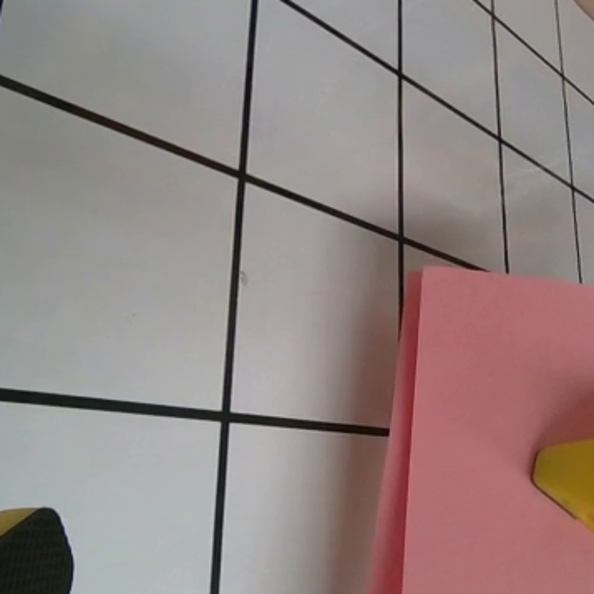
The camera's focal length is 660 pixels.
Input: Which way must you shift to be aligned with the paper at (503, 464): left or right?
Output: right
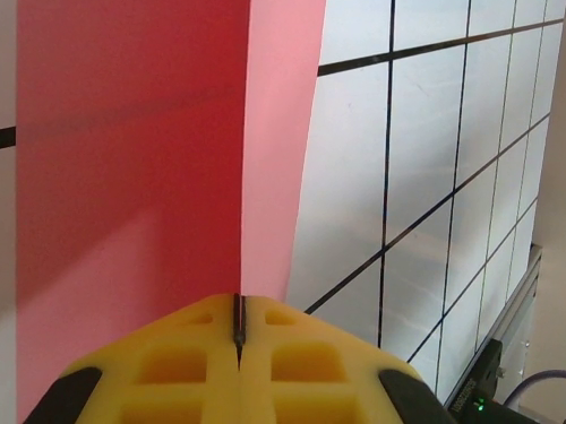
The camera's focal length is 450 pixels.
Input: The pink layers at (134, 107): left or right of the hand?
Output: left
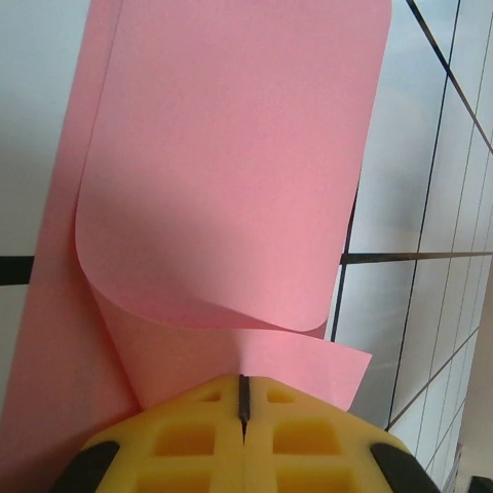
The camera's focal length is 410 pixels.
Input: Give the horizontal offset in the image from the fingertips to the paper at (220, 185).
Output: 5 millimetres left
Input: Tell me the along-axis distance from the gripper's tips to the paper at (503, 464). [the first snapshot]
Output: 128 millimetres
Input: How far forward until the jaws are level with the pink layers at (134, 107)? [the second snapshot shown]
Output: 36 millimetres
